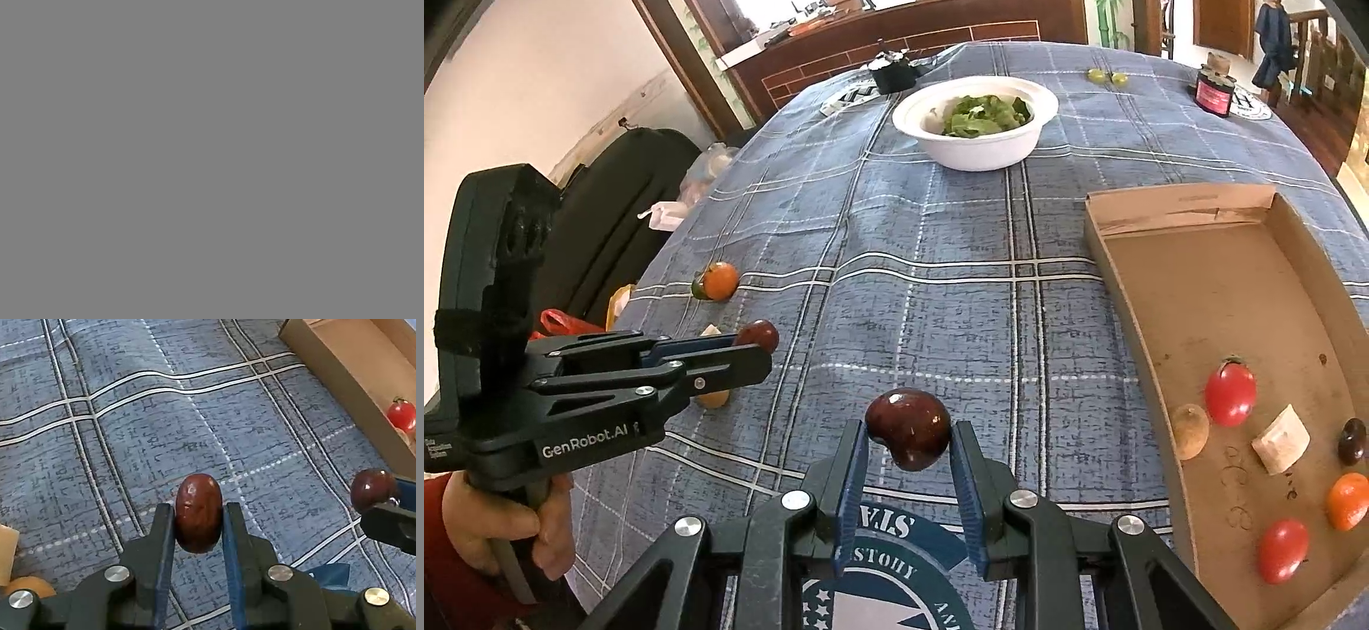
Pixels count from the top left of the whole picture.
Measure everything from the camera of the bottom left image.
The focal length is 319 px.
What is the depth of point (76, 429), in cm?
19.3
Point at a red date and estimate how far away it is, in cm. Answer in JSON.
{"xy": [197, 519], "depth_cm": 11.3}
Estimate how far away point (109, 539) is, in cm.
16.7
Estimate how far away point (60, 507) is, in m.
0.168
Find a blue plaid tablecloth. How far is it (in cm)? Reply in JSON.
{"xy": [109, 381], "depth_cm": 21.3}
